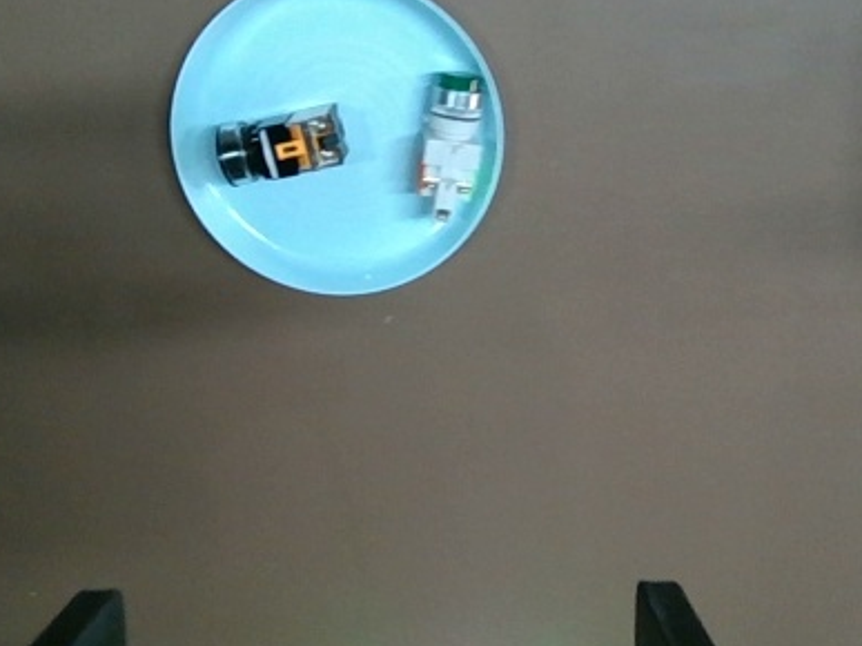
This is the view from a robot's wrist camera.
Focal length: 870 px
Compared with the right side of the image, does the left side show less or more of the component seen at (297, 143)?

more

If you stood where the camera is, facing the same way, which way, left or right, would you turn your head to look straight at the component?

left

